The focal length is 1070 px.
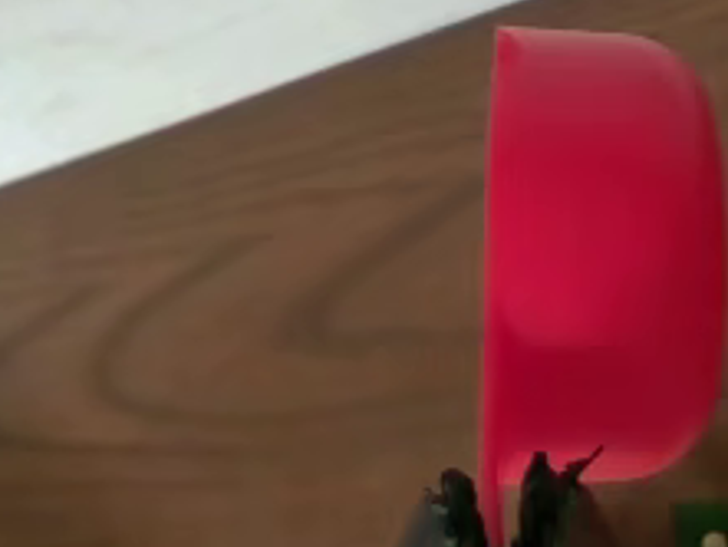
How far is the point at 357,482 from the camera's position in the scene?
392 millimetres

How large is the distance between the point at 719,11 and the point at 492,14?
0.090 m

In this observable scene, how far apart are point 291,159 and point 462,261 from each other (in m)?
0.097

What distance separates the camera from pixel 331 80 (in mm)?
444

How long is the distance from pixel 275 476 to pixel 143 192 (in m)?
0.150

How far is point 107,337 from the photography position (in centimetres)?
48.0

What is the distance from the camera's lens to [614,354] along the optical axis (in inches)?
3.91

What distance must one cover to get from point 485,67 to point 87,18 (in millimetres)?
150

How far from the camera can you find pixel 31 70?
0.439m

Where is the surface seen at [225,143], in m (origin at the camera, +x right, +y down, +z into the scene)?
(-0.058, -0.057, 0.468)

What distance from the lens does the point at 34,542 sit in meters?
0.474

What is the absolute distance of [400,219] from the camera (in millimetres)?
408

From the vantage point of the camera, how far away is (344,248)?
0.419 meters

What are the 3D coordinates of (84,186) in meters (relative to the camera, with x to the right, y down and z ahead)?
(-0.129, -0.042, 0.513)

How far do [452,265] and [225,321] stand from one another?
0.345ft

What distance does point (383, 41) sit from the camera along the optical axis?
0.426 metres

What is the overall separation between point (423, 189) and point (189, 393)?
0.128 m

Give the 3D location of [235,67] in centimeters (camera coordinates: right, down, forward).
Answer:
(-5.1, -8.5, 44.2)
